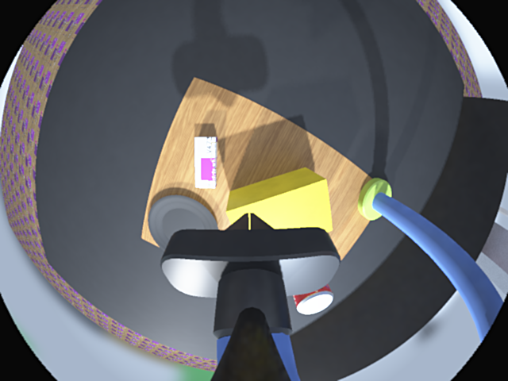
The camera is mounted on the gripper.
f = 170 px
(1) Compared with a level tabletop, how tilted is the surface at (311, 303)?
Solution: 1°.
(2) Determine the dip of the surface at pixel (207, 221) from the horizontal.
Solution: 18°.
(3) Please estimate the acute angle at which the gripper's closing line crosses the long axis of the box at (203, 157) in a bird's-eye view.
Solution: 86°.
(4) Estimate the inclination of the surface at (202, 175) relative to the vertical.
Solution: 90°.
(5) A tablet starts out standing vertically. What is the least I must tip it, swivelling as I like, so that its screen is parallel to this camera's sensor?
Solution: 71°.
